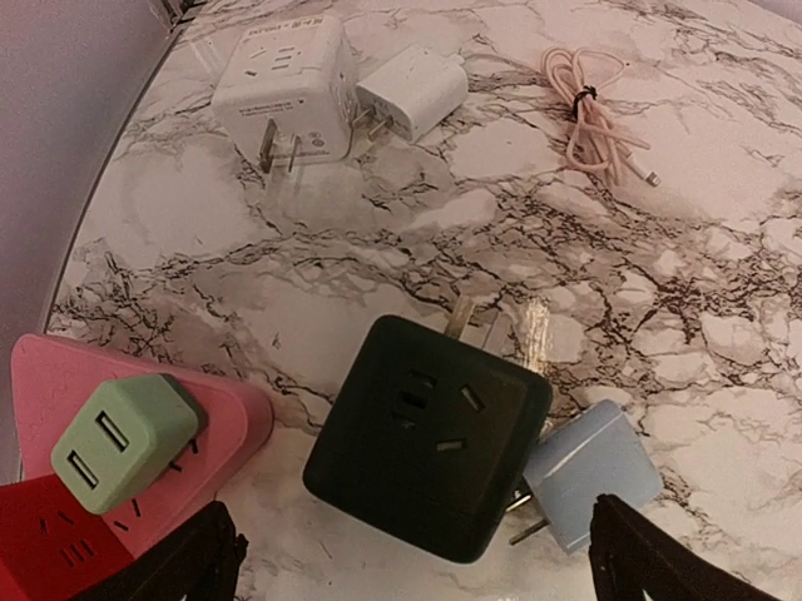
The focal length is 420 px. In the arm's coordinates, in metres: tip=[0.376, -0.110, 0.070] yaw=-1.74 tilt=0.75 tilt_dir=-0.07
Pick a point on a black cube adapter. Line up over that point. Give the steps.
Black cube adapter: at (430, 432)
Spot straight below the gripper: (417, 521)
Offset right in the picture: about 0.004 m
Offset up in the picture: about 0.024 m
Picture right, in the arm's axes = (cos(yaw), sin(yaw)) = (cos(-1.74), sin(-1.74)) = (-0.168, -0.986)
Picture up, in the arm's axes = (-sin(yaw), cos(yaw)) = (0.986, -0.168)
Move = offset right * picture right + offset up * picture up = 0.004 * (-0.168, -0.986) + 0.024 * (0.986, -0.168) = (0.023, -0.008) m
New position = tip + move = (0.376, -0.110) + (0.023, -0.008) = (0.399, -0.118) m
Length of the move = sqrt(0.023^2 + (-0.008)^2) = 0.024 m
Lined up before the move (within 0.02 m)? 0.024 >= 0.02, so no
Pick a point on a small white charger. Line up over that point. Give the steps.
Small white charger: at (285, 99)
Spot straight below the gripper: (417, 521)
Offset right in the picture: about -0.054 m
Offset up in the picture: about 0.157 m
Picture right, in the arm's axes = (cos(yaw), sin(yaw)) = (cos(-1.74), sin(-1.74)) = (-0.168, -0.986)
Picture up, in the arm's axes = (-sin(yaw), cos(yaw)) = (0.986, -0.168)
Move = offset right * picture right + offset up * picture up = -0.054 * (-0.168, -0.986) + 0.157 * (0.986, -0.168) = (0.164, 0.027) m
New position = tip + move = (0.376, -0.110) + (0.164, 0.027) = (0.540, -0.083) m
Length of the move = sqrt(0.164^2 + 0.027^2) = 0.166 m
Lined up before the move (within 0.02 m)? 0.166 >= 0.02, so no
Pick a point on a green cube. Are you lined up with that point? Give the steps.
Green cube: at (138, 422)
Spot straight below the gripper: (417, 521)
Offset right in the picture: about -0.075 m
Offset up in the picture: about 0.024 m
Picture right, in the arm's axes = (cos(yaw), sin(yaw)) = (cos(-1.74), sin(-1.74)) = (-0.168, -0.986)
Picture up, in the arm's axes = (-sin(yaw), cos(yaw)) = (0.986, -0.168)
Move = offset right * picture right + offset up * picture up = -0.075 * (-0.168, -0.986) + 0.024 * (0.986, -0.168) = (0.036, 0.070) m
New position = tip + move = (0.376, -0.110) + (0.036, 0.070) = (0.412, -0.040) m
Length of the move = sqrt(0.036^2 + 0.070^2) = 0.079 m
Lined up (within 0.02 m)? 0.079 >= 0.02, so no
